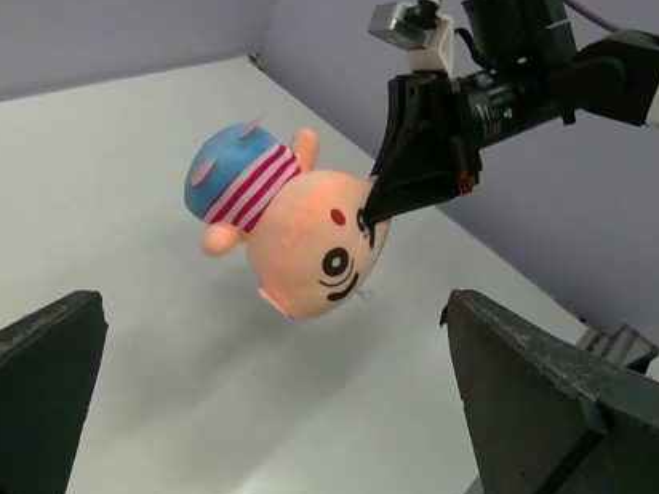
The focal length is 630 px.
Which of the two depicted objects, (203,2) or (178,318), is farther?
(203,2)

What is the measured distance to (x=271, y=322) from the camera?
0.663 meters

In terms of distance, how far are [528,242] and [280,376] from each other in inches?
18.92

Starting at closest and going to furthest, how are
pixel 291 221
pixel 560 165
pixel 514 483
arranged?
pixel 514 483, pixel 291 221, pixel 560 165

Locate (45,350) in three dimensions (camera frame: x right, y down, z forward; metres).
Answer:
(-0.052, 0.019, 0.113)

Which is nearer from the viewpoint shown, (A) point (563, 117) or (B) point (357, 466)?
(A) point (563, 117)

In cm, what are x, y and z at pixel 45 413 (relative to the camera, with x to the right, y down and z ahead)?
(-5.2, 3.1, 11.3)

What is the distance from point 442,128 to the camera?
0.489 m

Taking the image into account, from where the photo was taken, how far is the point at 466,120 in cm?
48.2

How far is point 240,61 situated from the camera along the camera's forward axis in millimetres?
1054

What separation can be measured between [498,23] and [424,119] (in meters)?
0.092

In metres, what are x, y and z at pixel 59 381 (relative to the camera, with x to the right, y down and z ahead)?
(-0.052, 0.026, 0.120)

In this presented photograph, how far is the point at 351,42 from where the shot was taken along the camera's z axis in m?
0.995

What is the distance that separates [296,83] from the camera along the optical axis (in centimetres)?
109.1

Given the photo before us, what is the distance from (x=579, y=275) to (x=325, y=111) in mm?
485

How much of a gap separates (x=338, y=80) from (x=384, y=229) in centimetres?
58.3

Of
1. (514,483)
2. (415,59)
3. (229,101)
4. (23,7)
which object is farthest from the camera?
(229,101)

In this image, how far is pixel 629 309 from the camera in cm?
87.7

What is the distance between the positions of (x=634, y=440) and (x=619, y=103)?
1.499 feet

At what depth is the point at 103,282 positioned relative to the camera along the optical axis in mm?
617

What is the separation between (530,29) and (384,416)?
380 mm

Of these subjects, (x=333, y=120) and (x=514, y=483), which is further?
(x=333, y=120)

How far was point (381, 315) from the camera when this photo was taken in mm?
731
